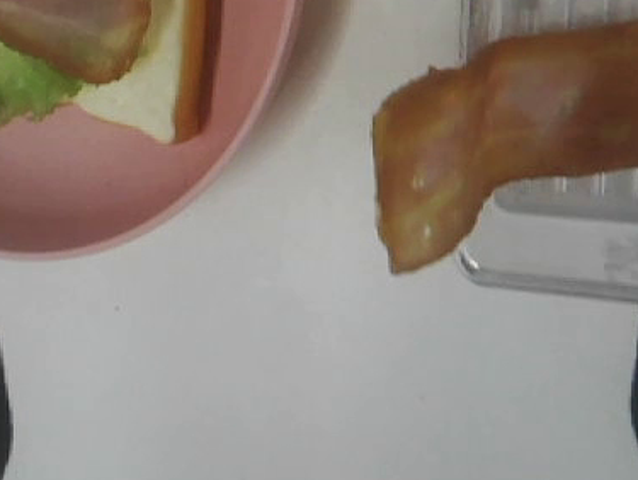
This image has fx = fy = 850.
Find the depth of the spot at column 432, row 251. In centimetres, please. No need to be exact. 20 centimetres
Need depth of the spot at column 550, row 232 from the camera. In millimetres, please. 269 millimetres
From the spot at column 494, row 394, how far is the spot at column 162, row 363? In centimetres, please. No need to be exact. 12 centimetres
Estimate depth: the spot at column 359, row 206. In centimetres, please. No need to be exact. 28 centimetres
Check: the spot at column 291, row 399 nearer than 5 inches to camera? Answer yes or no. no
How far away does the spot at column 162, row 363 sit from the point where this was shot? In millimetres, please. 317 millimetres
